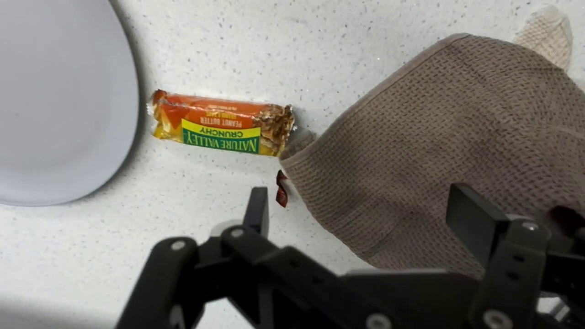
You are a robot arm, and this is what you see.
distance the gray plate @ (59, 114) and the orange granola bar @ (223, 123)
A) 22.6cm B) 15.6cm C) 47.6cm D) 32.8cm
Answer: B) 15.6cm
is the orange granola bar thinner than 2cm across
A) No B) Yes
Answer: A) No
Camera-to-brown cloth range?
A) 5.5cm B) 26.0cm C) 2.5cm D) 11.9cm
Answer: B) 26.0cm
